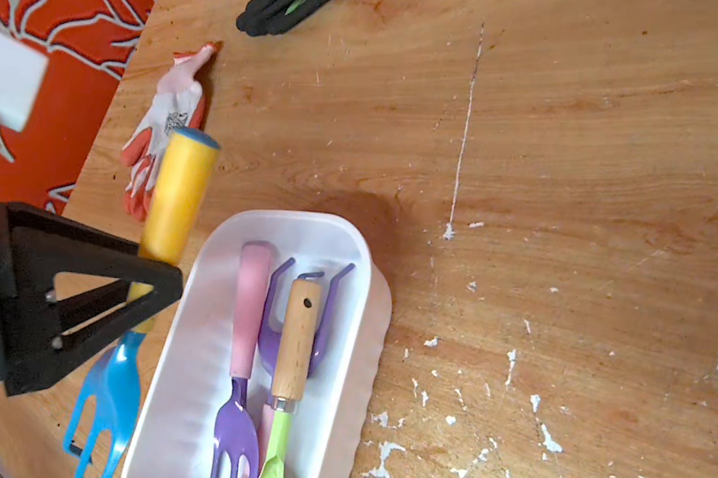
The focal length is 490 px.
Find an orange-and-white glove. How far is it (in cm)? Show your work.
Location: (180, 107)
Opposite edges: (125, 204), (211, 43)
Apparent size = √((211 − 125)² + (204 − 43)²) = 183 px
Physical size ≈ 20.9 cm
Distance = focal length × physical size ÷ apparent size = 490 × 20.9 ÷ 183 = 56.0 cm
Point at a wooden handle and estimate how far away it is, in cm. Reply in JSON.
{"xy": [306, 294], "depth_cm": 35.1}
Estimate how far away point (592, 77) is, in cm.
33.5
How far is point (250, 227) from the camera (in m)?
0.390
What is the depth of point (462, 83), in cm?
39.1
